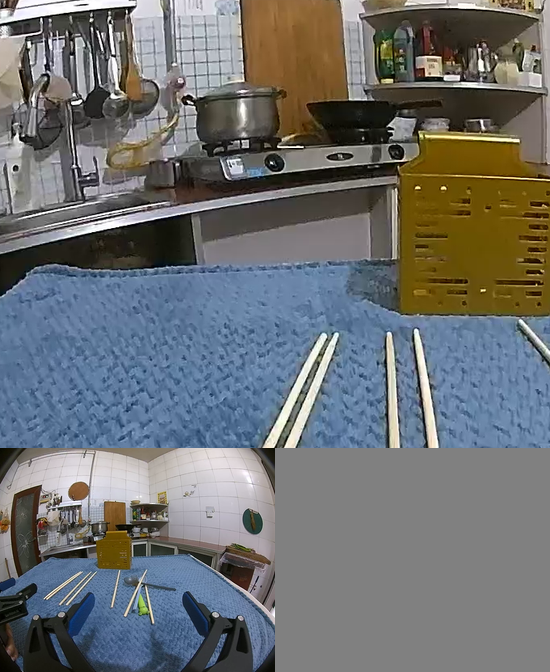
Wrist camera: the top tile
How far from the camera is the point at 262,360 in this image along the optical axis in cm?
37.3

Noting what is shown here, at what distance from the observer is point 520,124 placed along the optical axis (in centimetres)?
192.8

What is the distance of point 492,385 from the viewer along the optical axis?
1.012ft

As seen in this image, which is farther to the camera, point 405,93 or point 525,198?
point 405,93

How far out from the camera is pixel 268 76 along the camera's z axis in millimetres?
1809

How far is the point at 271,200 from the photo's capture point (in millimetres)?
1331

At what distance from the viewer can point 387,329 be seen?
41.0 centimetres

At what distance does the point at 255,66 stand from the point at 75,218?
0.956m

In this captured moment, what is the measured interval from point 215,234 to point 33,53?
0.888m

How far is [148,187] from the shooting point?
1.645 meters

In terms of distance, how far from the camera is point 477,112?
204.2 cm

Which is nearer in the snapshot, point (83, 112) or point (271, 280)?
point (271, 280)

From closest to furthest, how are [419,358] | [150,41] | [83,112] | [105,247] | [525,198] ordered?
[419,358] < [525,198] < [105,247] < [83,112] < [150,41]

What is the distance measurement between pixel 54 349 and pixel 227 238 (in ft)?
2.842

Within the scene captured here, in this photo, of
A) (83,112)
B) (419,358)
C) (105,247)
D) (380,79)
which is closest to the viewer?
(419,358)

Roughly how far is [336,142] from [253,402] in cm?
139.4

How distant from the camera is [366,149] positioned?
4.799ft

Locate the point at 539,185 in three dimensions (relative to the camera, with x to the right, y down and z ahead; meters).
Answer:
(0.229, -0.042, 0.396)

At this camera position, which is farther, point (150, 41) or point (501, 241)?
point (150, 41)

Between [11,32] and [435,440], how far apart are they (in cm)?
159.5

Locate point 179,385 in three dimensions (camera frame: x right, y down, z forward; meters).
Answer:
(-0.070, 0.114, 0.341)

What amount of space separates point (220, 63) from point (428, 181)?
147.0cm

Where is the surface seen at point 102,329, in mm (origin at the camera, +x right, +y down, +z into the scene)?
(-167, 96, 452)
